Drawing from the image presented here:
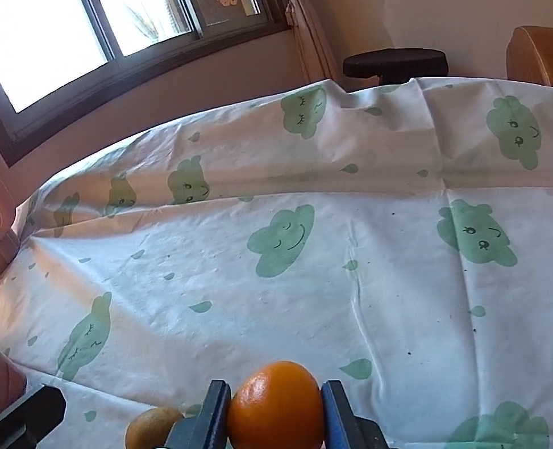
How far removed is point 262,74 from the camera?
6.208 ft

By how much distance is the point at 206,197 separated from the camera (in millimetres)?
315

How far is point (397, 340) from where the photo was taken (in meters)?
0.142

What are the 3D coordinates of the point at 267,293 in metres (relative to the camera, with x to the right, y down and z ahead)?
(-0.005, 0.039, 0.192)

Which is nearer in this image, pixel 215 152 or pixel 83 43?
pixel 215 152

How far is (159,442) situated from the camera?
0.352ft

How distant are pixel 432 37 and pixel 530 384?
92.85 inches

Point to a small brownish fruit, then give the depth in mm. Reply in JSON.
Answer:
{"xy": [150, 429], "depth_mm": 111}

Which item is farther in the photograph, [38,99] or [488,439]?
[38,99]

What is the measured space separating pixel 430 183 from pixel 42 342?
317mm

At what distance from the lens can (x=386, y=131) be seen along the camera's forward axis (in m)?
0.252

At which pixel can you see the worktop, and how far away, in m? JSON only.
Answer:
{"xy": [382, 278], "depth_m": 0.175}

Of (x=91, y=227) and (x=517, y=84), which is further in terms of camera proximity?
(x=91, y=227)

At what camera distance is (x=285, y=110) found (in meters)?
0.302

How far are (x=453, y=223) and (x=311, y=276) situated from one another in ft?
0.314

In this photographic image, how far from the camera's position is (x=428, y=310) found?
0.490ft

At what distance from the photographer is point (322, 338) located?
0.512 feet

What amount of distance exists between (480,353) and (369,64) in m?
1.901

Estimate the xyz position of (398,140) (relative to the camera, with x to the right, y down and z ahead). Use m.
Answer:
(0.090, -0.066, 0.248)
